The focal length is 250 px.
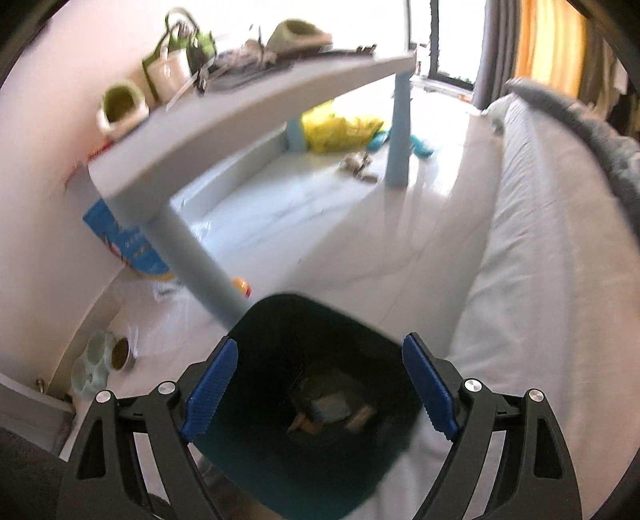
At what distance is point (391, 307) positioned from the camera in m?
0.549

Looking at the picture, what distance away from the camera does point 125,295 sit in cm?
61.6

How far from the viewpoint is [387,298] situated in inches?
22.14

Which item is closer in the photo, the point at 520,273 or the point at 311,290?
the point at 520,273

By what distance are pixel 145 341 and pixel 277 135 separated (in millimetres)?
896

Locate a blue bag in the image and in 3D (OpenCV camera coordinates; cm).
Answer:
(127, 244), at (-49.6, -6.9, 49.2)

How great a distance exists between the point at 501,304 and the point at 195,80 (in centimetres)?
63.0

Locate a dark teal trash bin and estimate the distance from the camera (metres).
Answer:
(280, 319), 0.305 metres

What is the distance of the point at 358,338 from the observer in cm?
27.7

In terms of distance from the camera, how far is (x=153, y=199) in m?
0.184

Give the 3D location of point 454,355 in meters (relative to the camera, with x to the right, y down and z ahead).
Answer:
(0.156, 0.098, 0.242)

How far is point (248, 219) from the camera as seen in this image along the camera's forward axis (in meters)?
0.769

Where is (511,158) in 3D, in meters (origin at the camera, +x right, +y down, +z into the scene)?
(0.449, -0.263, 0.401)

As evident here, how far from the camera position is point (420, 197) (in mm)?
734

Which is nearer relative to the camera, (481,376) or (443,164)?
(481,376)

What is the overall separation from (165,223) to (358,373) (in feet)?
1.333

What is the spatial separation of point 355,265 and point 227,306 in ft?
1.171

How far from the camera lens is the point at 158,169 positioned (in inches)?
6.87

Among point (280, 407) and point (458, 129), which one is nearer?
point (280, 407)
